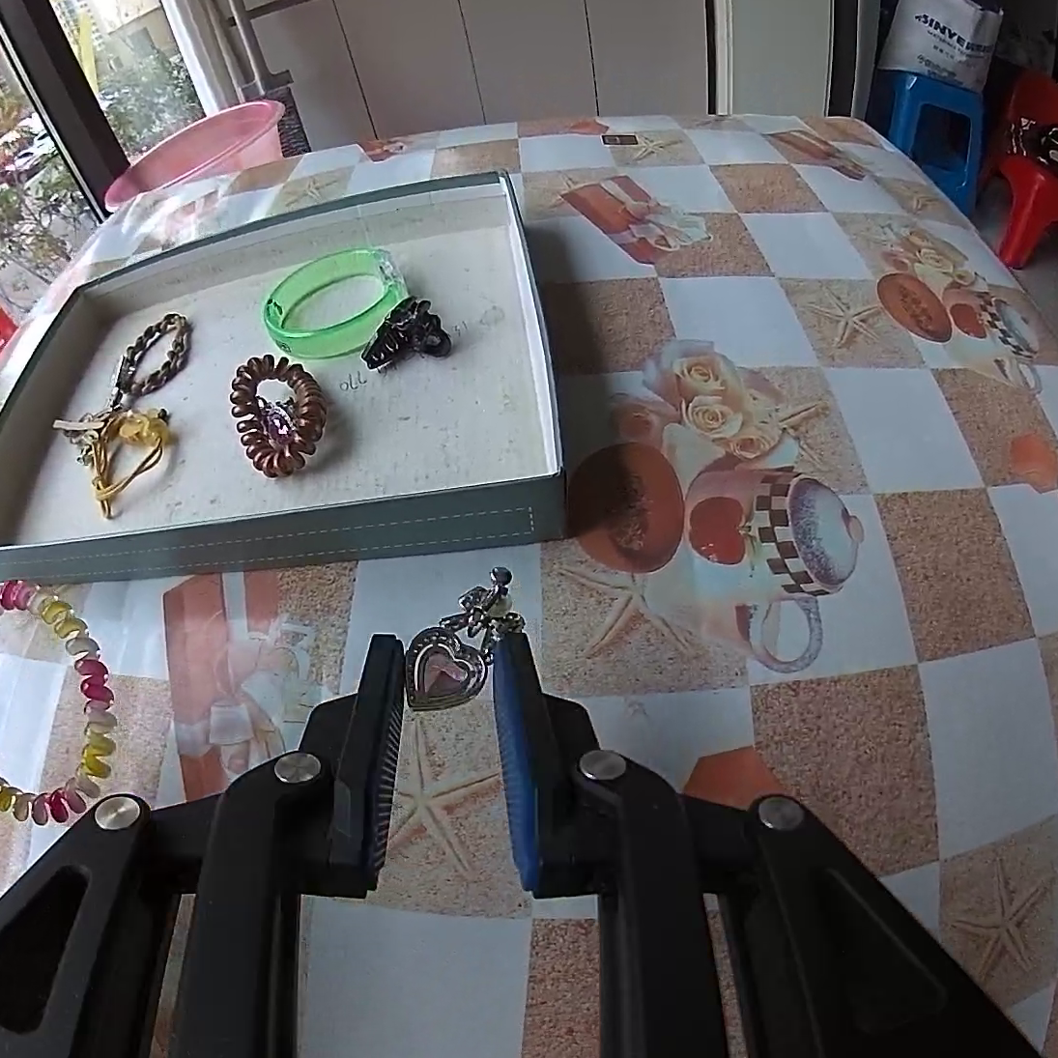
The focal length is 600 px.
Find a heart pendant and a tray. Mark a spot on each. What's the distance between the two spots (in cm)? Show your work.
Heart pendant: pixel (446, 671), depth ≈ 12.7 cm
Tray: pixel (436, 453), depth ≈ 22.4 cm
Offset across the image ≈ 5.6 cm
Depth offset = 22.4 − 12.7 = 9.7 cm
Distance = √(offset across the image² + depth offset²) = √(5.6² + 9.7²) = 11.2 cm
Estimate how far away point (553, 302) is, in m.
0.266
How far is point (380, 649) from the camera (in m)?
0.112
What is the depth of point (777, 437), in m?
0.201
